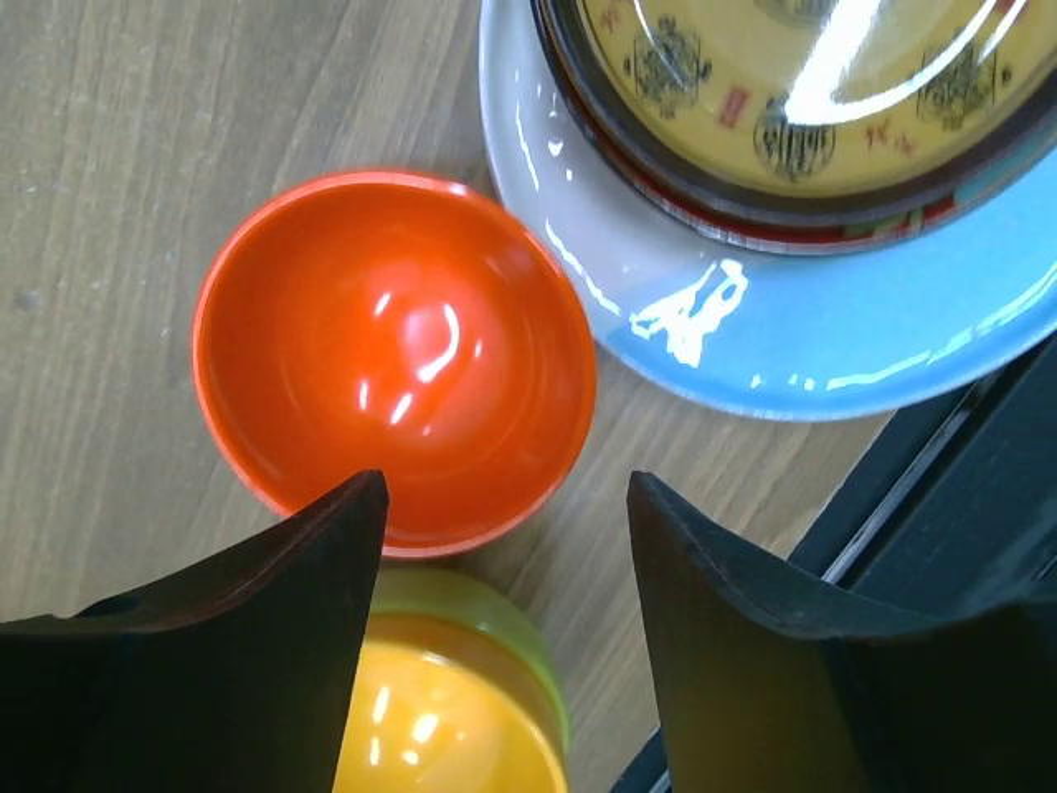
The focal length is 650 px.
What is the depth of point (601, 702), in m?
0.291
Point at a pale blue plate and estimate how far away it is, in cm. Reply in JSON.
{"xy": [744, 331], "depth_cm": 21.2}
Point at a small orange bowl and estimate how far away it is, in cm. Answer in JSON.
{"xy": [387, 326], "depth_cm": 20.1}
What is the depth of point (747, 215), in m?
0.174
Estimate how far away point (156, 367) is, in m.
0.239
